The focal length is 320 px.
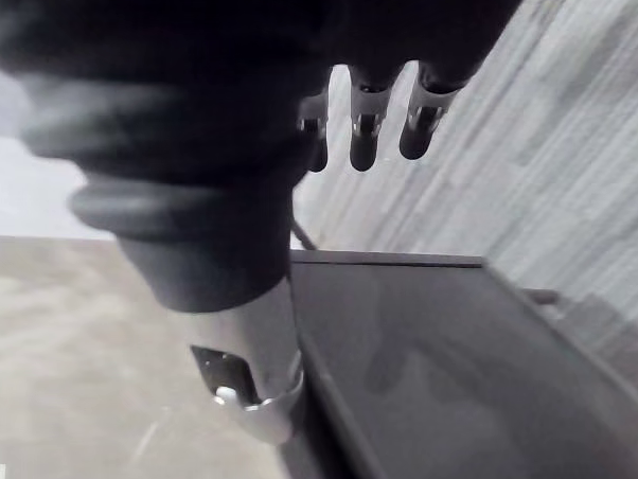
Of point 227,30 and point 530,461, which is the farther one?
point 530,461

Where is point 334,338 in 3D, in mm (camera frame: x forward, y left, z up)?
(130, -6, -41)

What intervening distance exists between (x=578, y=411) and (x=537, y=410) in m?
0.03

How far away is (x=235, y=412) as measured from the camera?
0.270 ft

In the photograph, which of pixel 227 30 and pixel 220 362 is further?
pixel 220 362

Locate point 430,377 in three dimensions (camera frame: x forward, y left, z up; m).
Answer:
(0.132, -0.047, -0.058)

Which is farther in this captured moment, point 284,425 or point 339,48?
point 284,425

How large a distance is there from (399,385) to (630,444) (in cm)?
12.5

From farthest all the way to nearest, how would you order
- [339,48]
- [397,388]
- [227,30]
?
1. [397,388]
2. [339,48]
3. [227,30]

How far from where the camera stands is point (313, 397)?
0.10 metres

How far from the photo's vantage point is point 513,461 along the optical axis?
0.11m

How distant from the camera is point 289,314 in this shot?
80mm

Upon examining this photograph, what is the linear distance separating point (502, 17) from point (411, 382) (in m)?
0.12

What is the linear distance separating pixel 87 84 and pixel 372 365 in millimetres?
122

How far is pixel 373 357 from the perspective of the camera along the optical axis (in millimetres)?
130

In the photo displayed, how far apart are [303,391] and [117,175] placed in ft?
0.24

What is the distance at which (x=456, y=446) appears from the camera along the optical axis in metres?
0.11

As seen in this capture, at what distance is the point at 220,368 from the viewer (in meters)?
0.07

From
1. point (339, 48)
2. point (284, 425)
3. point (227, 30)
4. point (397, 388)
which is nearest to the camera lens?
point (227, 30)

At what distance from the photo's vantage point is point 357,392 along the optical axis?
11.1 centimetres

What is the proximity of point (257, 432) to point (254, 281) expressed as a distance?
5.0 centimetres

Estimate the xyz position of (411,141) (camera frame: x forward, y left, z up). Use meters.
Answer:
(0.155, -0.045, 0.047)

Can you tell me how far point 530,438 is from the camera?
12.4cm
